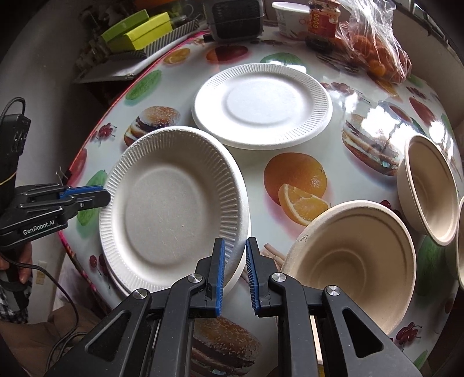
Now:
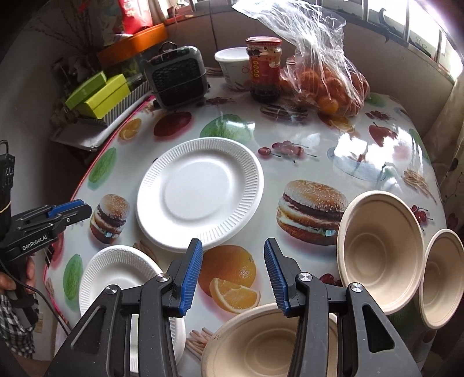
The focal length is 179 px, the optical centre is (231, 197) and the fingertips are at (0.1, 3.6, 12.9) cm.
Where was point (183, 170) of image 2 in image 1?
[246, 85]
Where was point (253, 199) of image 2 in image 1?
[324, 117]
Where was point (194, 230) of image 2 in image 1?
[261, 132]
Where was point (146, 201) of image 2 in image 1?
[205, 105]
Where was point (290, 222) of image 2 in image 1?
[354, 145]
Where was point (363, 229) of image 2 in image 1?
[412, 169]
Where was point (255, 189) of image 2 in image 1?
[325, 109]
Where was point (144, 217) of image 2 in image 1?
[203, 117]
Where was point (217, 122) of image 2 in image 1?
[276, 57]
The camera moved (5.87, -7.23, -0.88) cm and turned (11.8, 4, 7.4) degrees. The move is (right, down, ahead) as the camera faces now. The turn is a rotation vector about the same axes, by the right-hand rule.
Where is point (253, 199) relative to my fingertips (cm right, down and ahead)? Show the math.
Same point in image 1: (324, 117)
Lens distortion: too large to triangulate
Depth by eye ≈ 20.0 cm
Right of the camera = (x - centre x) × depth / focal length = (253 - 231) × 20.0 / 179 = 2.5 cm
Down from the camera = (y - centre y) × depth / focal length = (199 - 197) × 20.0 / 179 = 0.2 cm
Offset = (right, down, depth) - fingertips = (2.5, 0.2, 20.0) - (0.1, 3.6, 12.9) = (2.4, -3.4, 7.1) cm
Between the fingers? no
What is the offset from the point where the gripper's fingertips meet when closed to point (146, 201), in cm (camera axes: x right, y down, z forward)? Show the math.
Same point in image 1: (205, 105)
Lens distortion: too large to triangulate
Depth by eye ≈ 22.9 cm
Right of the camera ≈ -11.9 cm
Down from the camera ≈ 0.7 cm
Offset = (right, down, depth) - fingertips = (-11.9, 0.7, 22.9) - (0.1, 3.6, 12.9) = (-12.0, -2.9, 10.0) cm
Between the fingers? no
